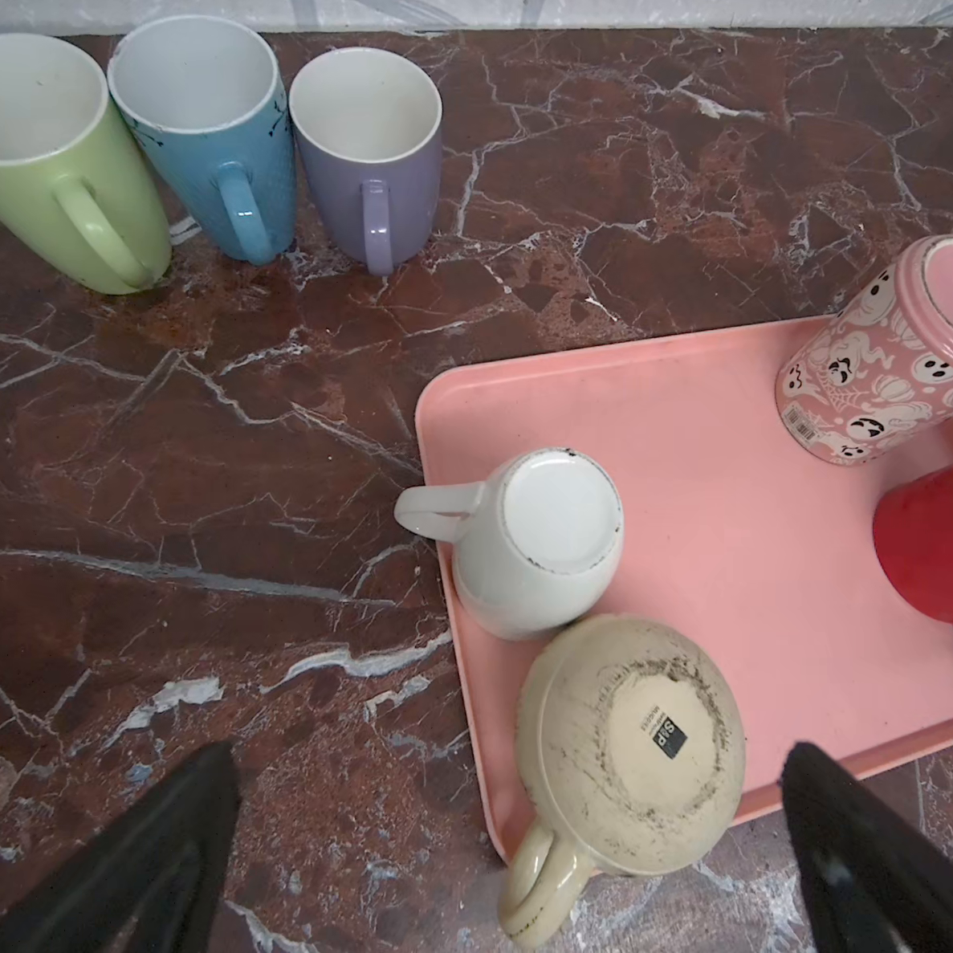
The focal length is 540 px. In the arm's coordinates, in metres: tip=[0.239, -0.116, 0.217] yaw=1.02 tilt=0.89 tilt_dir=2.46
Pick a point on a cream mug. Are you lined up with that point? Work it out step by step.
Cream mug: pixel (628, 754)
Where the gripper would land if it went straight down: (455, 738)
Error right in the image ~ 0.061 m
Error up in the image ~ -0.004 m
Image right, in the arm's axes = (cos(yaw), sin(yaw)) = (cos(1.02), sin(1.02)) = (0.523, 0.852)
Image up, in the arm's axes = (-sin(yaw), cos(yaw)) = (-0.852, 0.523)
Move = error right * image right + error up * image up = 0.061 * (0.523, 0.852) + (-0.004) * (-0.852, 0.523) = (0.035, 0.050) m
Goal = tip + move = (0.239, -0.116) + (0.035, 0.050) = (0.274, -0.066) m
Distance to move = sqrt(0.035**2 + 0.050**2) = 0.061 m
Lined up (within 0.02 m)? 0.061 >= 0.02, so no
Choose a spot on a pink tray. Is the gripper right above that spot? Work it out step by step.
Pink tray: pixel (746, 563)
Where the gripper would land if it went straight down: (455, 738)
Error right in the image ~ 0.177 m
Error up in the image ~ 0.091 m
Image right, in the arm's axes = (cos(yaw), sin(yaw)) = (cos(1.02), sin(1.02)) = (0.523, 0.852)
Image up, in the arm's axes = (-sin(yaw), cos(yaw)) = (-0.852, 0.523)
Move = error right * image right + error up * image up = 0.177 * (0.523, 0.852) + 0.091 * (-0.852, 0.523) = (0.015, 0.198) m
Goal = tip + move = (0.239, -0.116) + (0.015, 0.198) = (0.254, 0.082) m
Distance to move = sqrt(0.015**2 + 0.198**2) = 0.199 m
Lined up (within 0.02 m)? 0.199 >= 0.02, so no
